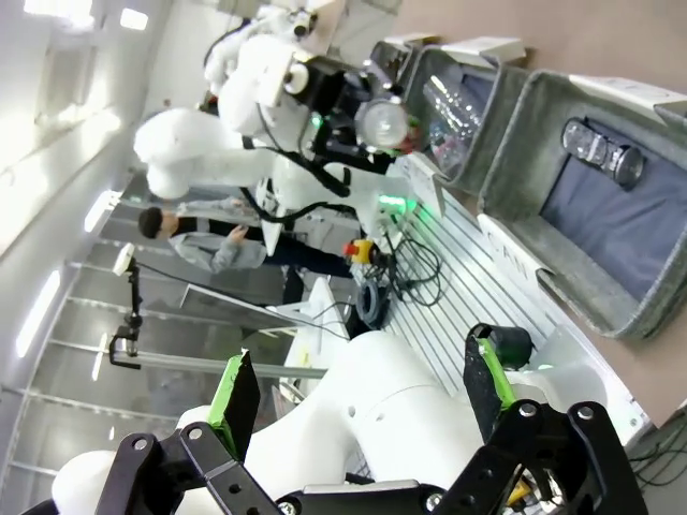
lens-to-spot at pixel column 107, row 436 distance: 7.2 ft
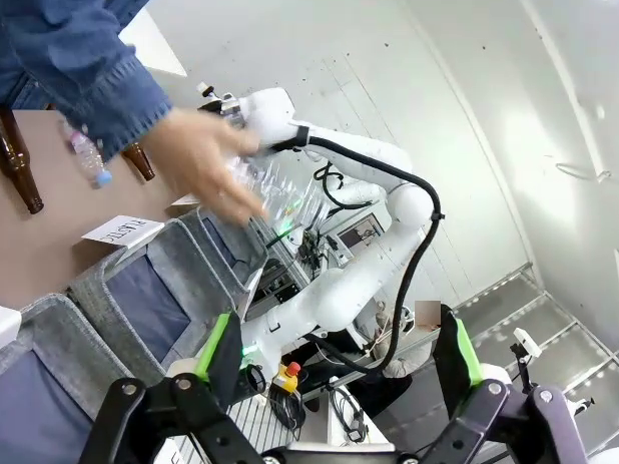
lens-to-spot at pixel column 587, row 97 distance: 5.1 ft
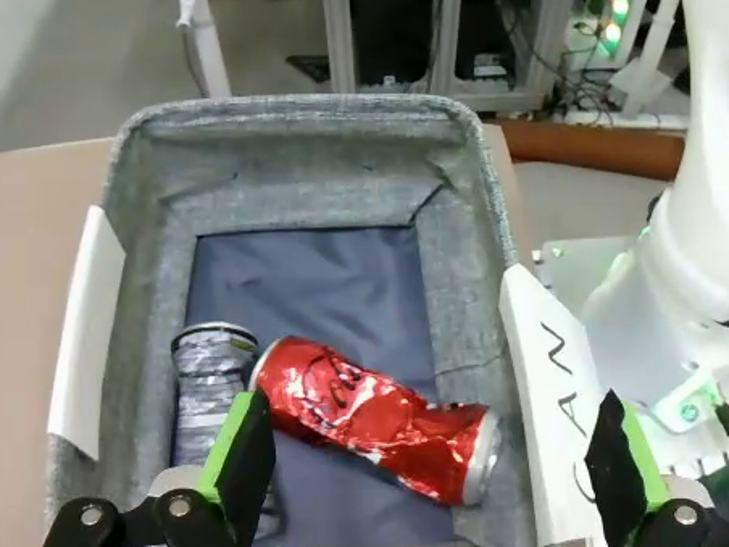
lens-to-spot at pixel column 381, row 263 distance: 1.3 ft
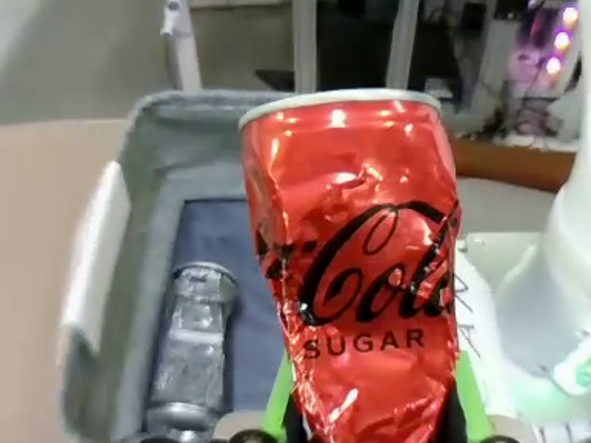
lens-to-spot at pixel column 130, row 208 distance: 1.3 ft
